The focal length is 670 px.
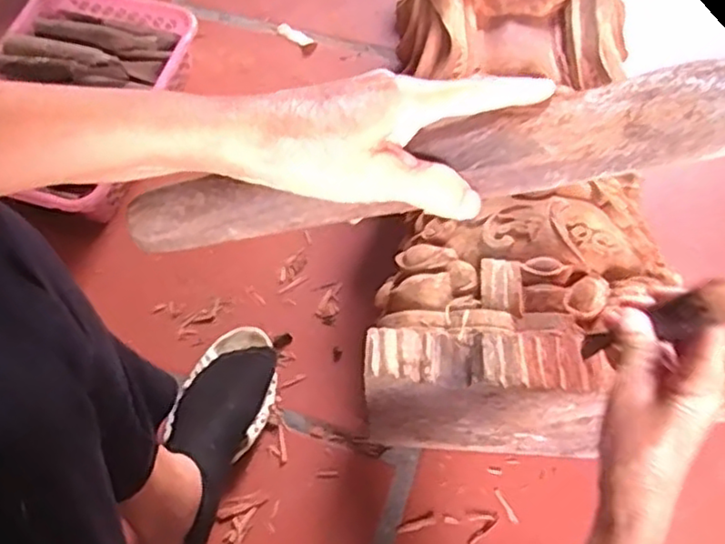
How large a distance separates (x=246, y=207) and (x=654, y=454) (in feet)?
0.851

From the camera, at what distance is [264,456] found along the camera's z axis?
686mm

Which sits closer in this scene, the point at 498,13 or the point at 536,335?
the point at 536,335

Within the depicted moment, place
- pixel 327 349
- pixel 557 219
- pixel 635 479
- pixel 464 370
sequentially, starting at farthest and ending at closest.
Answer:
1. pixel 327 349
2. pixel 557 219
3. pixel 464 370
4. pixel 635 479

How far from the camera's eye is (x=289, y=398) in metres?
0.720

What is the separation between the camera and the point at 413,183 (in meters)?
0.321

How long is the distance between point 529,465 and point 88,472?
0.444 m

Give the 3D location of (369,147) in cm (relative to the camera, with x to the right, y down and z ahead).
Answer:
(0.3, -5.7, 30.7)

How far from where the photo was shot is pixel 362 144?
0.305 meters

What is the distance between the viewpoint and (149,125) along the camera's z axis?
292 millimetres

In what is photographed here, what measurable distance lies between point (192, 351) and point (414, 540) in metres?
0.310

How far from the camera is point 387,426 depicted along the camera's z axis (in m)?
0.604

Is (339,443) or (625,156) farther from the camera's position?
(339,443)

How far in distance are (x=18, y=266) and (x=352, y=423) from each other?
441 millimetres

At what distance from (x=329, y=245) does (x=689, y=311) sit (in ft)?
1.569

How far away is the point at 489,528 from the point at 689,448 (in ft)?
1.050

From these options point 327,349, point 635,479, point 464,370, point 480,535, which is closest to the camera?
point 635,479

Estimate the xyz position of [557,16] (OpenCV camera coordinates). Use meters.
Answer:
(0.219, -0.287, 0.755)

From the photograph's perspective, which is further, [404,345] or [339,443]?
[339,443]

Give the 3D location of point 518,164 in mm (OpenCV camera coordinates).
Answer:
(79, -55, 340)

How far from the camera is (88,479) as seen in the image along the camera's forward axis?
0.382 m

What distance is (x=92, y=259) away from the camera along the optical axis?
799 mm

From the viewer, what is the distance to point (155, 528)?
57.3 centimetres
